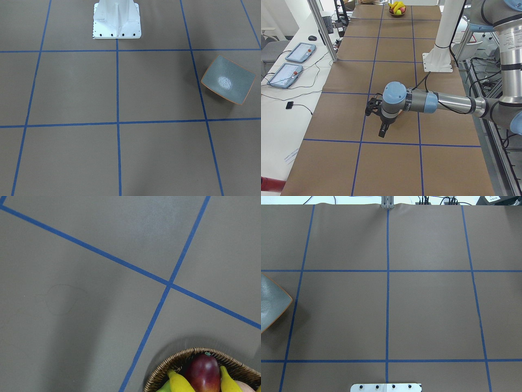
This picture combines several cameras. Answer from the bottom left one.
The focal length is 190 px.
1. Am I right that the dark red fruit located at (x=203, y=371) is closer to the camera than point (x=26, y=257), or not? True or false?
true
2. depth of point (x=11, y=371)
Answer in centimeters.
38.5 centimeters
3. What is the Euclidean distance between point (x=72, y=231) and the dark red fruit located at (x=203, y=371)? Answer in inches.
15.0 inches
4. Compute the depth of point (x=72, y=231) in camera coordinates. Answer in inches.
15.9 inches
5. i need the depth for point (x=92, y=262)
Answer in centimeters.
40.4 centimeters
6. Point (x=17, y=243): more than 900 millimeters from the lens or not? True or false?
false
